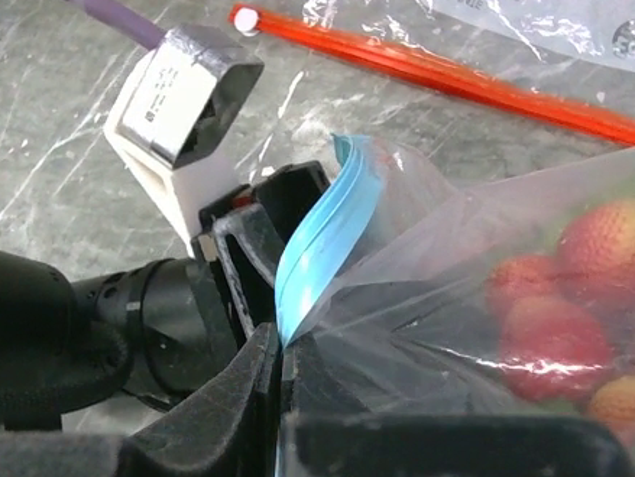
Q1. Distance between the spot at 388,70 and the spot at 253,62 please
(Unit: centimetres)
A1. 14.5 centimeters.

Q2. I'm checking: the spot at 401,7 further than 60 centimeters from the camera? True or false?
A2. False.

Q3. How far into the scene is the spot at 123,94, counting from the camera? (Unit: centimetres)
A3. 18.5 centimeters.

